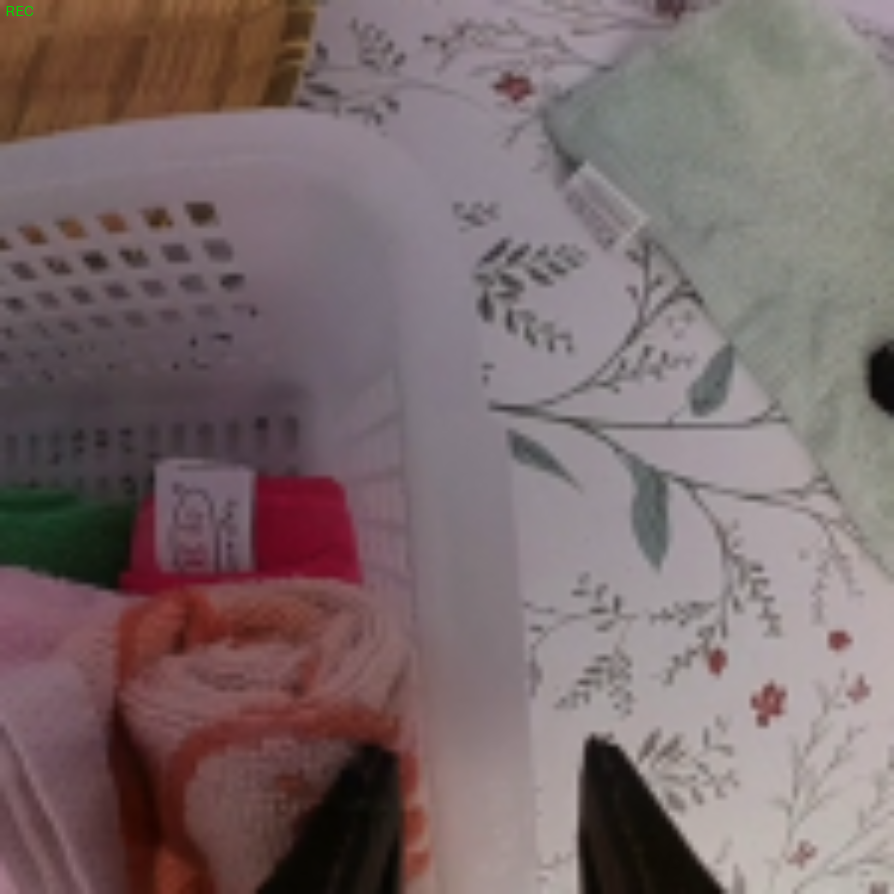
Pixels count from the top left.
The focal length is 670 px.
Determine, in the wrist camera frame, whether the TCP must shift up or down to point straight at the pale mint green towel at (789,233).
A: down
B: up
B
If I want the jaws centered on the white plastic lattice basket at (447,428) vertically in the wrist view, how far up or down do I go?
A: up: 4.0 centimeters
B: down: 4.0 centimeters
A
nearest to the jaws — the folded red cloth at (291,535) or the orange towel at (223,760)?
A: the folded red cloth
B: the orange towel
B
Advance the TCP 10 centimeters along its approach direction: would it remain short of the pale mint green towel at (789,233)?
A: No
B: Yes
B
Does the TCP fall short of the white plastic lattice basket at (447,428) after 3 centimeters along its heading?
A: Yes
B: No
A
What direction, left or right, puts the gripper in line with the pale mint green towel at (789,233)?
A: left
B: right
B
